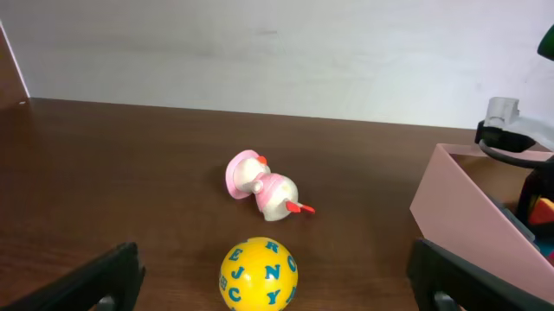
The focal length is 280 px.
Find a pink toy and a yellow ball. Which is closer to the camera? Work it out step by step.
Pink toy: at (251, 178), depth ≈ 35.0 cm
Yellow ball: at (258, 273), depth ≈ 22.3 cm
Compare the depths: 22.3 < 35.0
Closer: yellow ball
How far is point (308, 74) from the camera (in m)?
0.577
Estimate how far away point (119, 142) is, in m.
0.475
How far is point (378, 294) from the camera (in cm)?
27.1
